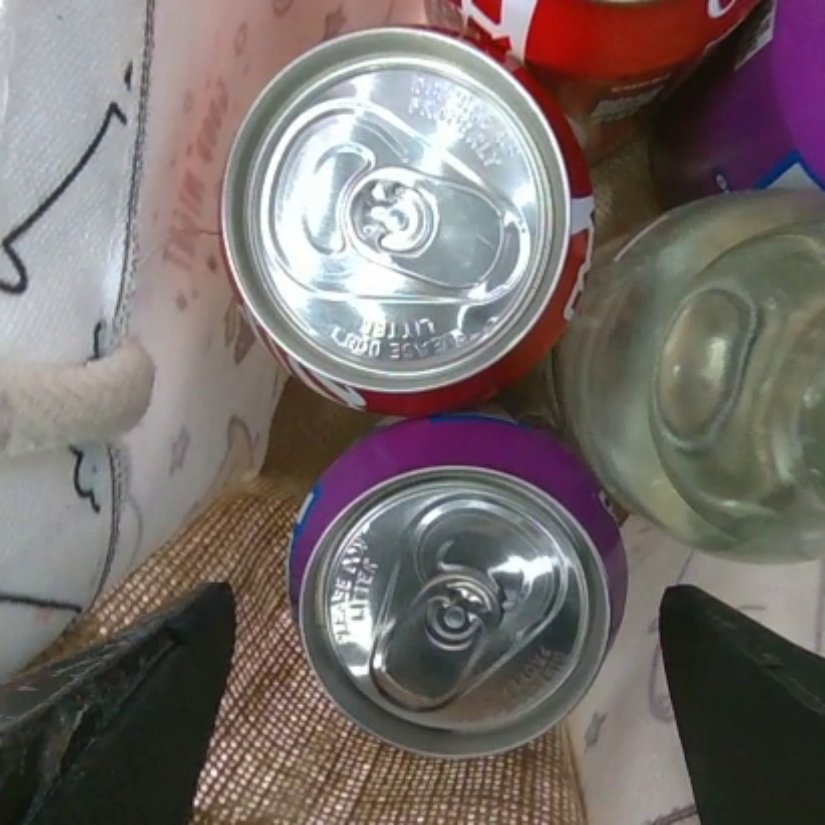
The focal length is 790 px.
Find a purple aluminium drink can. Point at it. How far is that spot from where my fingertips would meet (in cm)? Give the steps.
Where the fingertips would meet: pixel (447, 595), depth ≈ 14.9 cm
Purple aluminium drink can: pixel (460, 571), depth ≈ 13.4 cm
Forward = object depth - fingertip depth = 13.4 - 14.9 = -1.5 cm
Right of the fingertips ≈ 0.3 cm
Down from the fingertips ≈ -0.6 cm
Total distance = sqrt(forward^2 + right^2 + down^2) = sqrt((-1.5)^2 + 0.3^2 + (-0.6)^2) = 1.6 cm
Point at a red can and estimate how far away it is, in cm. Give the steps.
Position in the image: (408, 189)
Edge pixels: (221, 221), (591, 221)
Apparent size = 591 - 221 = 370 px
True size ≈ 5.8 cm
Distance from the camera = focal length * true size / apparent size = 790 * 5.8 / 370 = 12.4 cm
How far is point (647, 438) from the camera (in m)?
0.123
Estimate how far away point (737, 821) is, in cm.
10.8
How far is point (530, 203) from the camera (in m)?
0.119
